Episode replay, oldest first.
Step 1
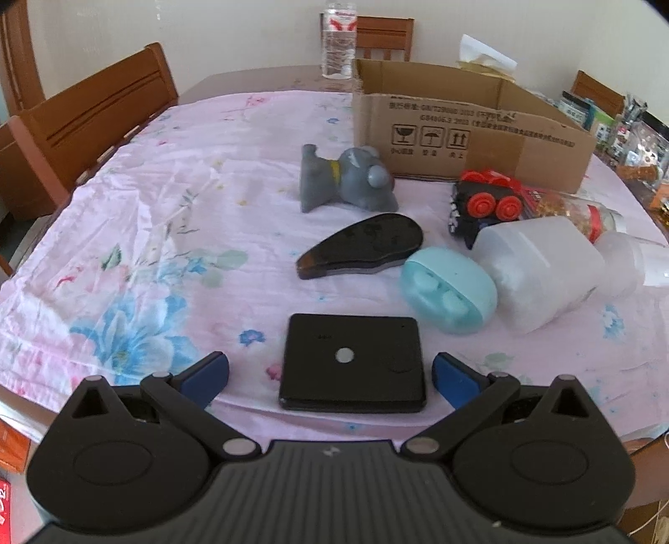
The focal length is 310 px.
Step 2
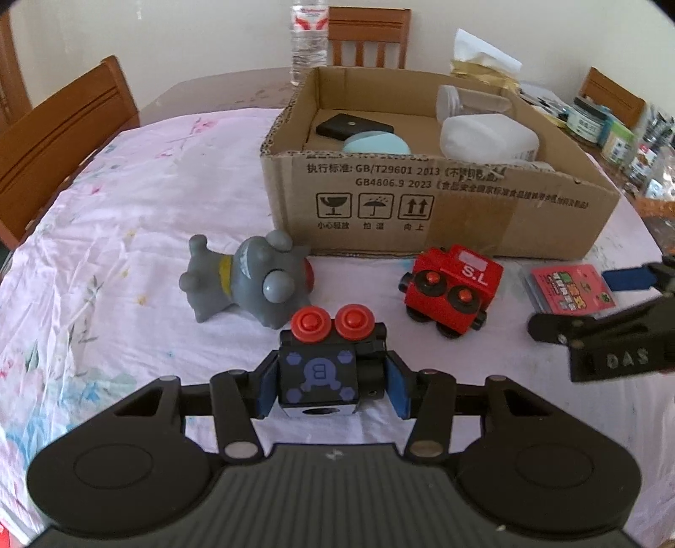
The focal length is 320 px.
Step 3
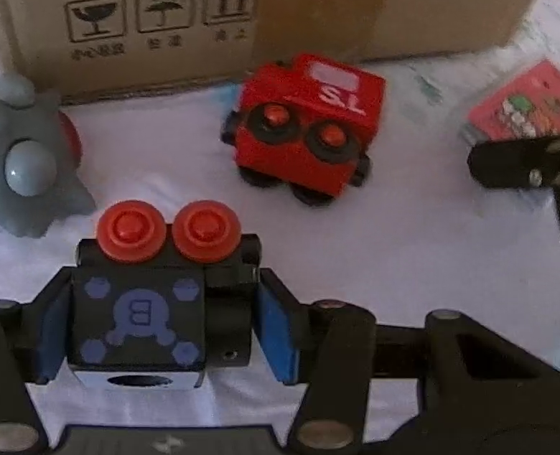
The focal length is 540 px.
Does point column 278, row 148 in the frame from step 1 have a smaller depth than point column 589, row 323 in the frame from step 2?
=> No.
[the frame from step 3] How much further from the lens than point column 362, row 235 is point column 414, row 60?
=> 1.9 inches.
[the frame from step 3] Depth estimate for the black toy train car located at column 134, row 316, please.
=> 4.9 inches.
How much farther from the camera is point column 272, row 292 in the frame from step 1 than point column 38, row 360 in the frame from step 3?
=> 3.4 inches.
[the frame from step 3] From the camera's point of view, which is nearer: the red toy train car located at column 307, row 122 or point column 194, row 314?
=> Point column 194, row 314.
